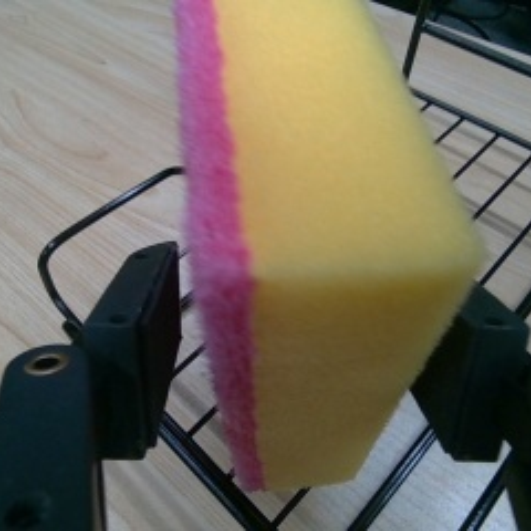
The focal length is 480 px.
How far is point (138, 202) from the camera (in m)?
0.249
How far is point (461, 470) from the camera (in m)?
0.167
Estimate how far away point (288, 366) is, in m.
0.062
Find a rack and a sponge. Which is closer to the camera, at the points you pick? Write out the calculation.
Rack: pixel (509, 167), depth ~ 25.2 cm
Sponge: pixel (337, 251), depth ~ 3.9 cm
Depths: 3.9 < 25.2
Answer: sponge
